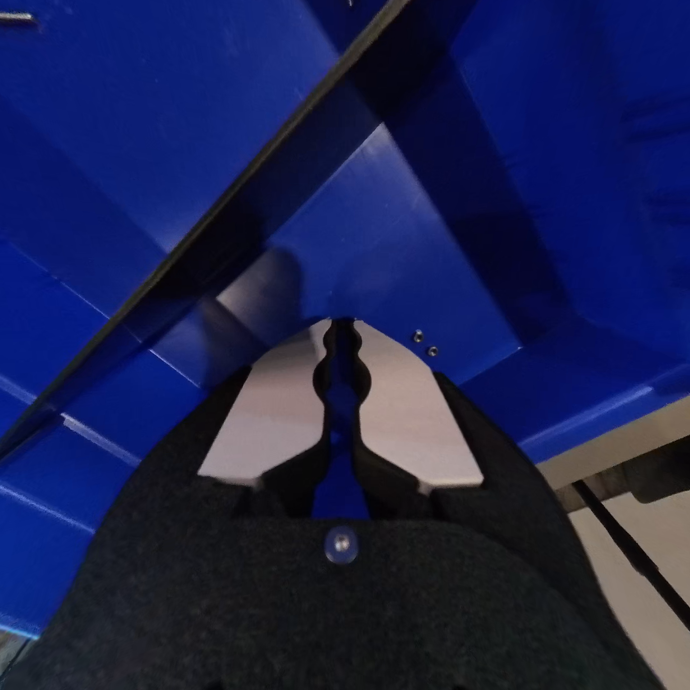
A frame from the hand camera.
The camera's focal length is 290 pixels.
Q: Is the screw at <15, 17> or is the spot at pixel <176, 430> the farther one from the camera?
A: screw at <15, 17>
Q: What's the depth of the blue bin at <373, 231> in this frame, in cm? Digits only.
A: 12.6
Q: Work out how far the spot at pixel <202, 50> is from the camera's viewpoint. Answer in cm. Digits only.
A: 9.9
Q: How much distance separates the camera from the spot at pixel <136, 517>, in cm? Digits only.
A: 5.6
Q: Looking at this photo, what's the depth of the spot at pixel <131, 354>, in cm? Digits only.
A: 14.2
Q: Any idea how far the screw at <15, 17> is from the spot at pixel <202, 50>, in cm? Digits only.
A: 5.9
